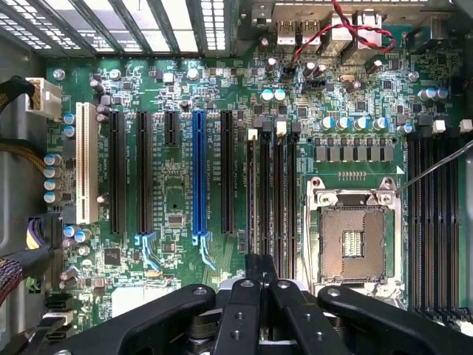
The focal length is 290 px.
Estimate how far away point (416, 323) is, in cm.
8.4
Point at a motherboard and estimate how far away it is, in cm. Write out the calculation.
Location: (191, 166)
Edges: (46, 192), (407, 165)
Size in pixels = sqrt((407 - 46)^2 + (192 - 165)^2) = 362 px
True size ≈ 27.2 cm
Depth = focal length * true size / size in pixels = 290 * 27.2 / 362 = 21.8 cm
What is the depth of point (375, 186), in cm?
22.3
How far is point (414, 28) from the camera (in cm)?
21.3
